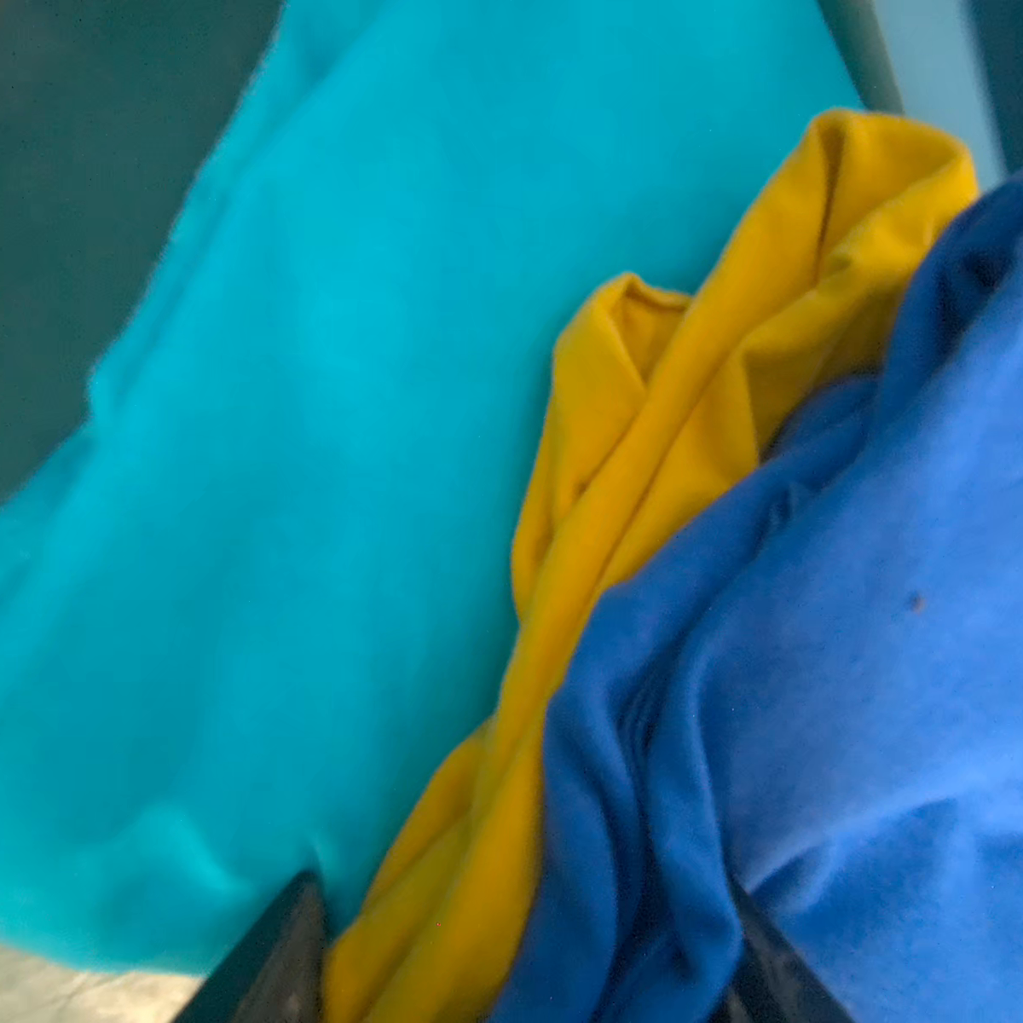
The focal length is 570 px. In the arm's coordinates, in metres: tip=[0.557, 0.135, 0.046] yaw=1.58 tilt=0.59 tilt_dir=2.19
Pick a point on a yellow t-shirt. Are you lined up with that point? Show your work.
Yellow t-shirt: pixel (679, 381)
Where the gripper would land: (510, 851)
Offset right in the picture ≈ 0.033 m
Offset up in the picture ≈ 0.072 m
Picture right, in the arm's axes = (cos(yaw), sin(yaw)) = (cos(1.58), sin(1.58)) = (-0.009, 1.000)
Picture up, in the arm's axes = (-sin(yaw), cos(yaw)) = (-1.000, -0.009)
Move = offset right * picture right + offset up * picture up = 0.033 * (-0.009, 1.000) + 0.072 * (-1.000, -0.009) = (-0.072, 0.032) m
Target = tip + move = (0.557, 0.135) + (-0.072, 0.032) = (0.485, 0.167) m
Length of the move = sqrt((-0.072)^2 + 0.032^2) = 0.079 m
Lined up (within 0.02 m)? 0.079 >= 0.02, so no
